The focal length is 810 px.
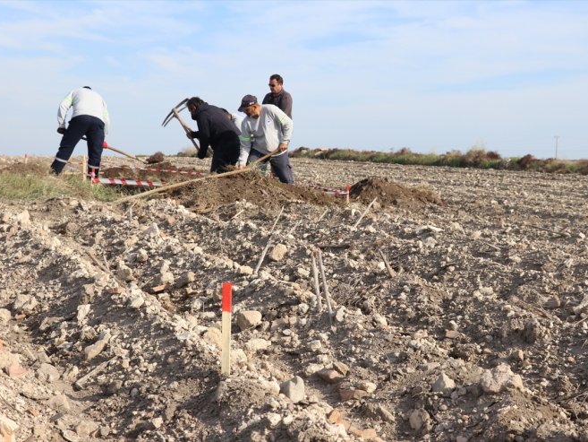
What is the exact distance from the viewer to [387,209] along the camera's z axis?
1019 cm

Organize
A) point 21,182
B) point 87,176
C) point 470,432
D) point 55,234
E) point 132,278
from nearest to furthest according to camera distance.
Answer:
1. point 470,432
2. point 132,278
3. point 55,234
4. point 21,182
5. point 87,176

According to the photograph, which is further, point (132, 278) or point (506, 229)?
point (506, 229)

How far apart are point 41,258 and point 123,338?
2007mm

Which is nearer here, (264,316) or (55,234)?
(264,316)

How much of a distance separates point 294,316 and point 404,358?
964 mm

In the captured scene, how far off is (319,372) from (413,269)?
82.8 inches

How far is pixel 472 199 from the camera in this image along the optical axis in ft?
38.9

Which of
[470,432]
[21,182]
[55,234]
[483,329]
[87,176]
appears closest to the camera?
[470,432]

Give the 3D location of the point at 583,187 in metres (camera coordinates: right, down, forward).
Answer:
(5.12, -0.58, 14.23)

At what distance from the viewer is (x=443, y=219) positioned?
969 cm

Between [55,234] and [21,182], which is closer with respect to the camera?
[55,234]

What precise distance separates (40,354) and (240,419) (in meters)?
1.74

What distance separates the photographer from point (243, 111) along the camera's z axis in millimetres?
10345

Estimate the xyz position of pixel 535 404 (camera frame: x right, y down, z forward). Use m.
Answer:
(1.20, 0.91, 3.99)

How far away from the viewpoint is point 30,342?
5.26 meters

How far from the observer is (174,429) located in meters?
3.90

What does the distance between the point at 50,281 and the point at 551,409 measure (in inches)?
153

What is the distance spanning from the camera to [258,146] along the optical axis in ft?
35.0

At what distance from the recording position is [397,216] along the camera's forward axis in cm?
912

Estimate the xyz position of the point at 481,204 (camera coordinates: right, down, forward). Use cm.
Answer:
(262, -22, 1122)

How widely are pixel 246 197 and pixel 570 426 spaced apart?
6.33 meters

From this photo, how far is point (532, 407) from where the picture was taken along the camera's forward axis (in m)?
3.95
